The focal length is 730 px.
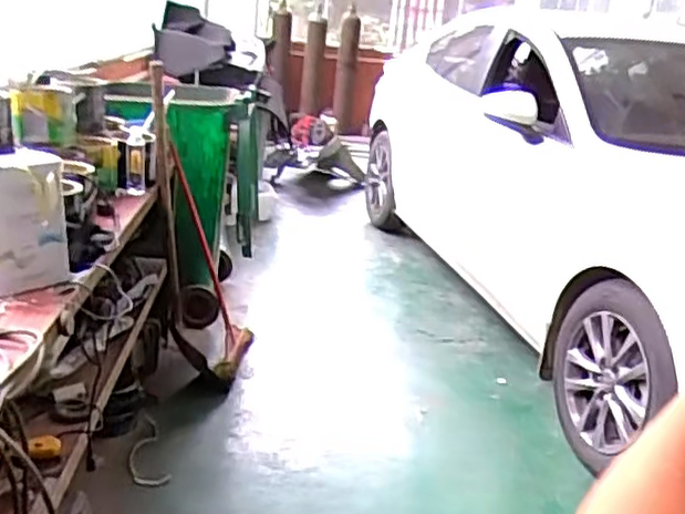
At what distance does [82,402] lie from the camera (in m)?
1.746

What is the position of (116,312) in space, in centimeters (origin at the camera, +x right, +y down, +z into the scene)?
(-62.6, 15.5, 203.4)

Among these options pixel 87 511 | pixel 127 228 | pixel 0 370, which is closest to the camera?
pixel 0 370

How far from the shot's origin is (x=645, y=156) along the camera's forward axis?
7.530 feet

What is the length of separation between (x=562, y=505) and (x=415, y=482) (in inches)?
16.98

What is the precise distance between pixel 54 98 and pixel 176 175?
52.2 cm

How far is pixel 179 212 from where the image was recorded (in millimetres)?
2627

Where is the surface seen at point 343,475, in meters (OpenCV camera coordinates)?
(0.003, 0.657, 2.194)

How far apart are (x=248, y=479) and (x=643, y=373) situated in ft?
3.903

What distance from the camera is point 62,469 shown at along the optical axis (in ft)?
4.932

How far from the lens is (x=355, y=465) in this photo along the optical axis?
2.242 metres

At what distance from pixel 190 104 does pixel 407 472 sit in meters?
1.485

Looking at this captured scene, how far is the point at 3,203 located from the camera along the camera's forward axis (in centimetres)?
143.4

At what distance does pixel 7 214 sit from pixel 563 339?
1733mm

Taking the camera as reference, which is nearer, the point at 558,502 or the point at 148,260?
the point at 558,502

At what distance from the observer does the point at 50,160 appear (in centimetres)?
145.5

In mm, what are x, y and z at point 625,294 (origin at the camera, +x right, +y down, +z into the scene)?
(836, 109, 2144)

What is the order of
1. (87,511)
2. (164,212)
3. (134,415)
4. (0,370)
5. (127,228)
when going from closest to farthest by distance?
(0,370) < (87,511) < (127,228) < (134,415) < (164,212)

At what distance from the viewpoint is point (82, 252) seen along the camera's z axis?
1618 millimetres

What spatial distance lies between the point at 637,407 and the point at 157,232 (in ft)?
5.406

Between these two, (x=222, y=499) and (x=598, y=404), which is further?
(x=598, y=404)

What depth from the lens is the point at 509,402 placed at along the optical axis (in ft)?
8.821

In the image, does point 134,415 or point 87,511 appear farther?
point 134,415
